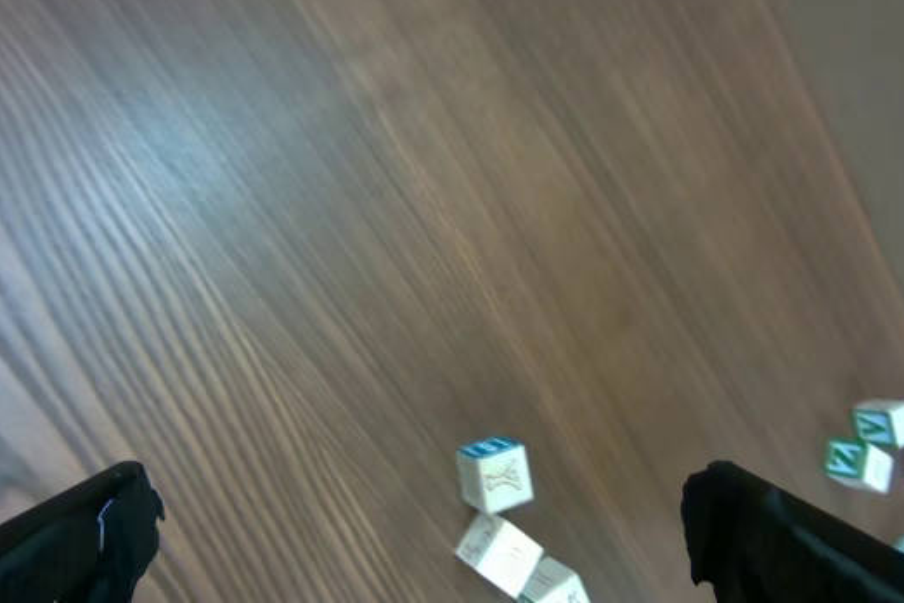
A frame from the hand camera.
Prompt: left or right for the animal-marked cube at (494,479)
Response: Pretty sure it's right.

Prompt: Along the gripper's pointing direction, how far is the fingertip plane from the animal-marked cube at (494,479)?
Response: 154 mm in the pointing direction.

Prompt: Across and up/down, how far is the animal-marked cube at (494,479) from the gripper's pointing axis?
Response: Shift 35 mm to the right and 148 mm down.

